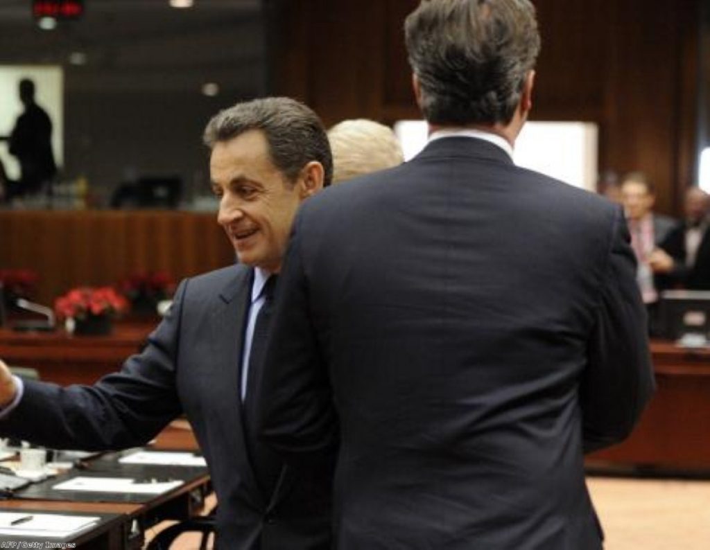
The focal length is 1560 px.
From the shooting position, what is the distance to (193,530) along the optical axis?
3.78 meters

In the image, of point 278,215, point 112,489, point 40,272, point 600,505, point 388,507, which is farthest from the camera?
point 40,272

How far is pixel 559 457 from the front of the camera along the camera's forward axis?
6.60 ft

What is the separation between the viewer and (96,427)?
108 inches

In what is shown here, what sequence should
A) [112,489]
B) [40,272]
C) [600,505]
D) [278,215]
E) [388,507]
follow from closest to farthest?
[388,507] < [278,215] < [112,489] < [600,505] < [40,272]

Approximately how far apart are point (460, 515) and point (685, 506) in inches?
256

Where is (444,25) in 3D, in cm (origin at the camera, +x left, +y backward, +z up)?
(-12, -202, 32)

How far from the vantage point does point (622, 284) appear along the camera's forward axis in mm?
2045

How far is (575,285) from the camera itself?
79.5 inches

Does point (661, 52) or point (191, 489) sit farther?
point (661, 52)

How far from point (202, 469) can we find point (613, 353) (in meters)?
2.32

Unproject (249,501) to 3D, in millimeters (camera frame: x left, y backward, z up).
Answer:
(176, -2594, -377)

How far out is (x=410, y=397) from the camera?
2.01m

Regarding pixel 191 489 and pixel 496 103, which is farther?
pixel 191 489

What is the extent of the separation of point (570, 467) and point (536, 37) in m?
0.57

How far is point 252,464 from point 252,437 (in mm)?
45

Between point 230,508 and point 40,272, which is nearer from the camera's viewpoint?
point 230,508

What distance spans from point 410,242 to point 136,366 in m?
0.97

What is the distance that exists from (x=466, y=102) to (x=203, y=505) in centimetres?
260

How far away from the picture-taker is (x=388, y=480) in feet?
6.60

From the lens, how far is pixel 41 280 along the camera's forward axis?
11.7m

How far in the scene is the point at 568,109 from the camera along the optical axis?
1191 centimetres

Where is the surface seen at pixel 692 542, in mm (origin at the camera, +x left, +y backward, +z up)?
(-1569, -7238, -1243)
